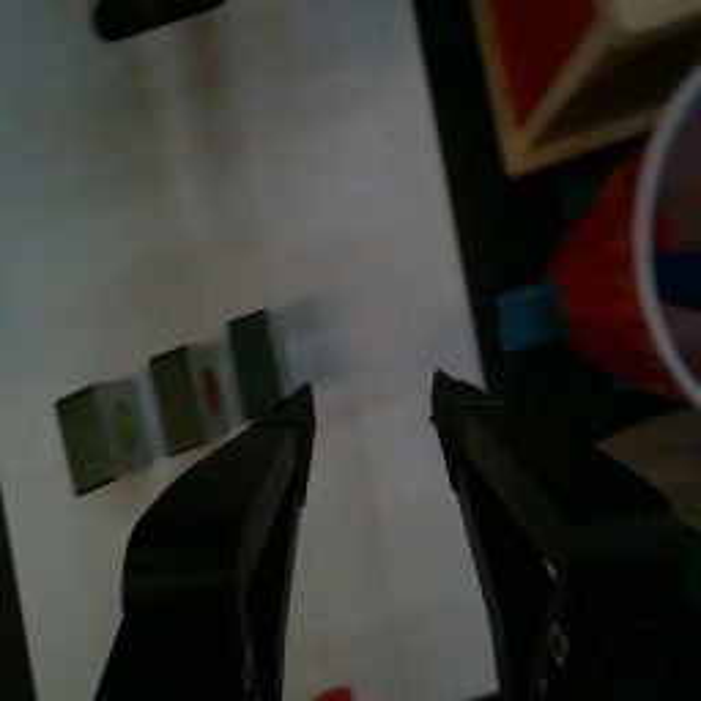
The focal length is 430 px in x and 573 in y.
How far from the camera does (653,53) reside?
6.37 inches

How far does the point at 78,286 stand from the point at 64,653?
0.152m

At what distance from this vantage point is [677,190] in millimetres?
186

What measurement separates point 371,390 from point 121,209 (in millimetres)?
158

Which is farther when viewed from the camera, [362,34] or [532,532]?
[362,34]

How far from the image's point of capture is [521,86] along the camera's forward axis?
21.7 centimetres

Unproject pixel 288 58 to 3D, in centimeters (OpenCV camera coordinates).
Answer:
(-3.6, -12.3, 23.8)

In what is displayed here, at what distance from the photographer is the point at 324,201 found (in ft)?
0.775

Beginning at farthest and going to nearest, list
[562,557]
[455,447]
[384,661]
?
[384,661] → [455,447] → [562,557]

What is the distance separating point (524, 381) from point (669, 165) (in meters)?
0.099

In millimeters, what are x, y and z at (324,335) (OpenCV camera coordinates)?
(-16, -7, 235)

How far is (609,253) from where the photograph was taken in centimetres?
15.5

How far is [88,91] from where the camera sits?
239mm

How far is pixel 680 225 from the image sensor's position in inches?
7.60

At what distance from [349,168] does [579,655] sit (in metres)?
0.205

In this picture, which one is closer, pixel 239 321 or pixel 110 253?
pixel 239 321

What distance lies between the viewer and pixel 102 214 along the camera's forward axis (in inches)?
9.34

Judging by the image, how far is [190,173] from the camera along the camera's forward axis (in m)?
0.237

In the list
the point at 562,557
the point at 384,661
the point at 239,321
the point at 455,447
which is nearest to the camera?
the point at 562,557

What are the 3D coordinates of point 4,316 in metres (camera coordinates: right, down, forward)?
(-0.195, -0.015, 0.237)

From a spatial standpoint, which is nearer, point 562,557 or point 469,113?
point 562,557

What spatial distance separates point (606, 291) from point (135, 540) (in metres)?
0.164

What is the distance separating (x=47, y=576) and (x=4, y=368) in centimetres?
9.0
